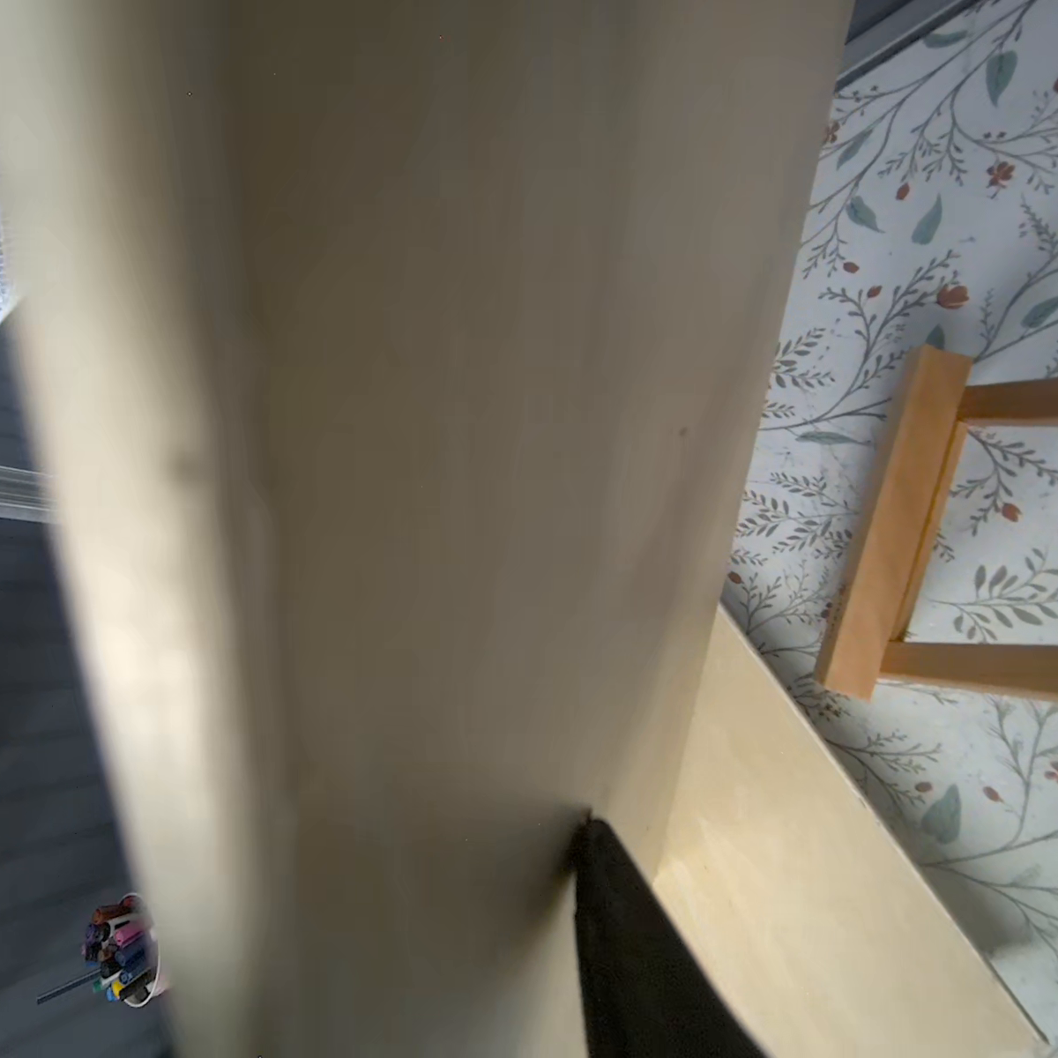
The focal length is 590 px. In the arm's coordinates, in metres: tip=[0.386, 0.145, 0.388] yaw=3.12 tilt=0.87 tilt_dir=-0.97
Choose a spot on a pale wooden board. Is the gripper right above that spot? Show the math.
Pale wooden board: at (834, 953)
Where the gripper would land: (778, 709)
Offset right in the picture ≈ 0.017 m
Offset up in the picture ≈ -0.121 m
Picture right, in the arm's axes = (cos(yaw), sin(yaw)) = (cos(3.12), sin(3.12)) = (-1.000, 0.022)
Picture up, in the arm's axes = (-sin(yaw), cos(yaw)) = (-0.022, -1.000)
Move = offset right · picture right + offset up · picture up = 0.017 · (-1.000, 0.022) + (-0.121) · (-0.022, -1.000) = (-0.014, 0.121) m
Target = tip + move = (0.386, 0.145) + (-0.014, 0.121) = (0.372, 0.266) m
Length of the move = √((-0.014)² + 0.121²) = 0.122 m
Lined up (within 0.02 m)? 0.122 ≥ 0.02, so no
